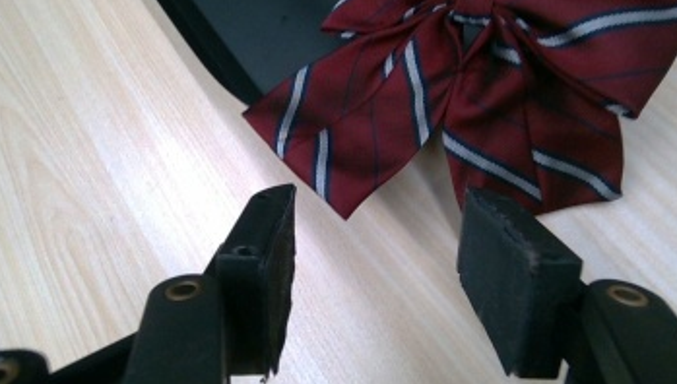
Prompt: Assess if pixel (158,319) is at a larger distance from the camera than pixel (348,264). (Y/N)
Response: N.

Prompt: the camera and pixel (78,127) less than 500 millimetres apart? (Y/N)
Response: Y.

Prompt: What depth would a depth sensor at the camera report for pixel (369,383) (millimetres)?
Response: 175 millimetres.

Prompt: Find the distance between pixel (487,175) and the camera. (Unit: millimetres)
Response: 160 millimetres.

Prompt: Estimate the camera's range to pixel (573,35). (Unit: millimetres)
Response: 134 millimetres.

Prompt: depth of pixel (2,322)
(Unit: millimetres)
Response: 220 millimetres.

Prompt: What's the 3D distance pixel (487,175) to pixel (369,383) (millimetres)?
Response: 97 millimetres.

